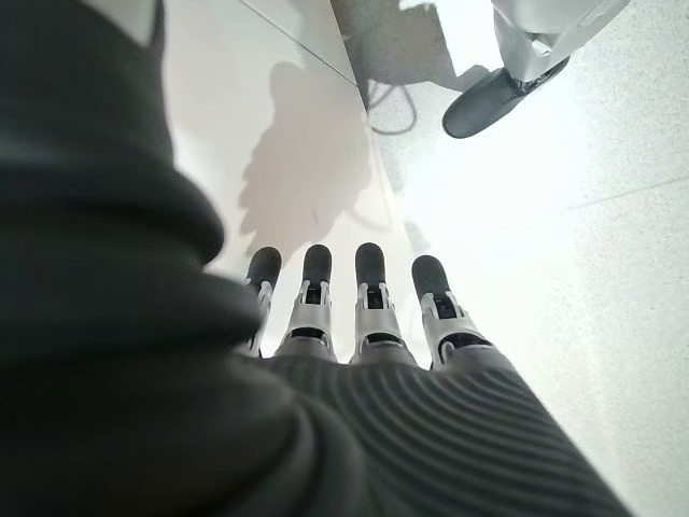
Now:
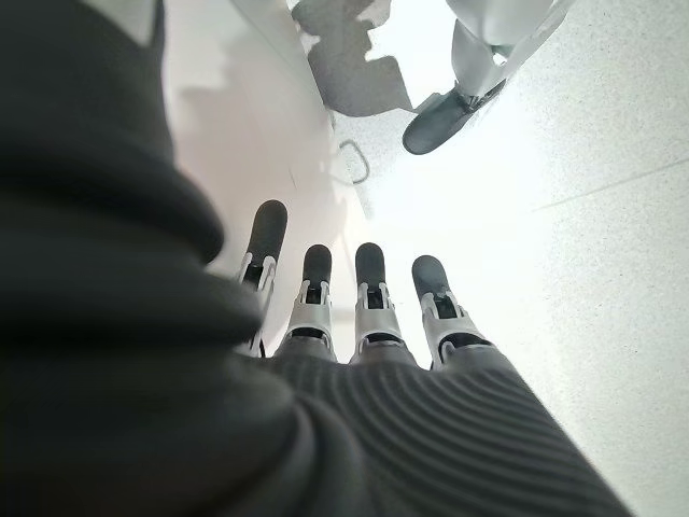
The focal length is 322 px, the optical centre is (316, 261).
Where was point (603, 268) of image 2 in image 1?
[661, 269]
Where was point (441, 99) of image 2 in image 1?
[490, 78]
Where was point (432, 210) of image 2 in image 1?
[471, 200]
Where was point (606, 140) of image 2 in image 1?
[680, 126]
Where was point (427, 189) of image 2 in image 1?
[468, 176]
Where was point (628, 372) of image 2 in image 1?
[673, 378]
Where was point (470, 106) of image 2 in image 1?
[523, 87]
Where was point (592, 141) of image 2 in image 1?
[664, 127]
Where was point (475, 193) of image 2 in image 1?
[521, 182]
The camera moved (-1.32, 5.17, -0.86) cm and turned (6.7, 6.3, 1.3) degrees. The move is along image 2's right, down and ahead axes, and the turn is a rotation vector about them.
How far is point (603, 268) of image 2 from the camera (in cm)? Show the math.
Match in image 1: (661, 269)
Lens distortion: small
Corrected for the turn = (661, 269) rotated by (-6.7, -6.3, -1.3) degrees = (595, 297)
Parallax in y = 297 - 268 = 29 px
Pixels from centre = 297 - 261 = 36 px
Depth = (focal length * move down - pixels from centre * move ahead) / parallax = (322 * 5.17 - 36 * (-0.86)) / 29 = (1664.74 - (-30.96)) / 29 = 1695.7 / 29 = 58.5 cm
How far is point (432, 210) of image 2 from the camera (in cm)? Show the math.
Match in image 1: (471, 200)
Lens distortion: small
Corrected for the turn = (471, 200) rotated by (-6.7, -6.3, -1.3) degrees = (427, 237)
Parallax in y = 237 - 210 = 27 px
Pixels from centre = 237 - 261 = -24 px
Depth = (focal length * move down - pixels from centre * move ahead) / parallax = (322 * 5.17 - (-24) * (-0.86)) / 27 = (1664.74 - 20.64) / 27 = 1644.1 / 27 = 60.9 cm
